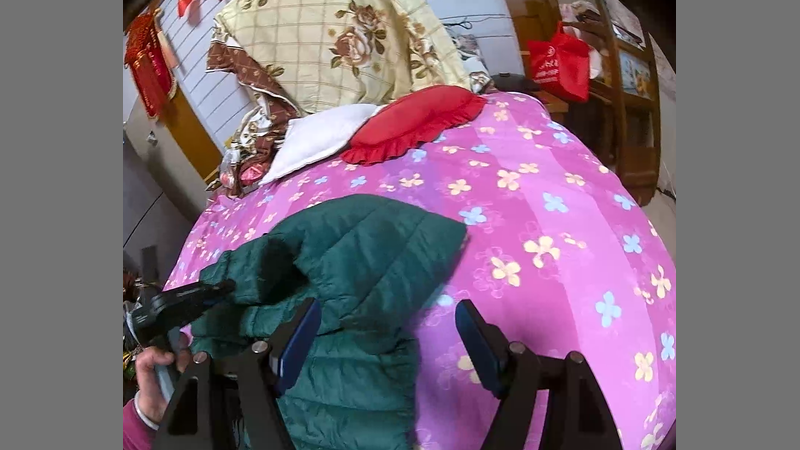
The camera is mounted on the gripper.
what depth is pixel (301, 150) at 25.1 inches
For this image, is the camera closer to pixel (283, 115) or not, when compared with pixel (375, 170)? No
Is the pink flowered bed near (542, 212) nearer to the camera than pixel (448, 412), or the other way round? Pixel (448, 412)
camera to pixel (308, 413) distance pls 5.8 inches
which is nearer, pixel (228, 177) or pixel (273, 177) Pixel (273, 177)
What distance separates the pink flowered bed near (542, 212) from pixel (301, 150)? 26.3 inches
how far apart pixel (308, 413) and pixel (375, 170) 17.9 inches
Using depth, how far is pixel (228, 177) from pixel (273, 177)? 20.3 inches
